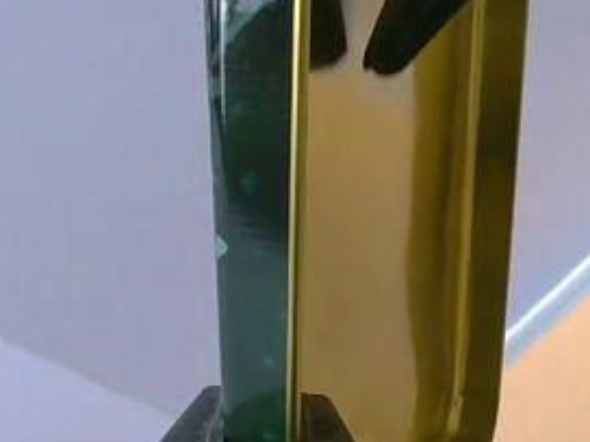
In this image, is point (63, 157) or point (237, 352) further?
point (63, 157)

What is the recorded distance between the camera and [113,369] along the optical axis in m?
0.76

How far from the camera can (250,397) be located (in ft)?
0.36

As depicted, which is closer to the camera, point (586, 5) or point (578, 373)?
point (586, 5)

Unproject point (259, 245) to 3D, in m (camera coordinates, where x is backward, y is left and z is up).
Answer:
(-0.107, 0.004, -0.003)

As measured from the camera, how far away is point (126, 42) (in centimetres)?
59.7

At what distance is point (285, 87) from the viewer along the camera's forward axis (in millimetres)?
104

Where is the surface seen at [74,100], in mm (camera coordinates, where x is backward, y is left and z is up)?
(-619, 157, 85)

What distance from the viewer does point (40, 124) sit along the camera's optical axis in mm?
628

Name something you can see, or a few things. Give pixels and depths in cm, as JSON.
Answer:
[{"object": "lid", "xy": [254, 105], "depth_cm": 10.4}]

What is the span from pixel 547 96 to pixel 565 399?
0.23 meters

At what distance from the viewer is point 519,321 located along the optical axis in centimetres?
73.8

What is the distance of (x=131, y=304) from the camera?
720mm

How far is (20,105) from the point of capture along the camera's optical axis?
0.62 m

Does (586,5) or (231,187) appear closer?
(231,187)

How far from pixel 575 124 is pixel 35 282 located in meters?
0.45

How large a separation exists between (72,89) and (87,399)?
11.42 inches

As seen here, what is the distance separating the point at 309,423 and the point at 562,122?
564 mm
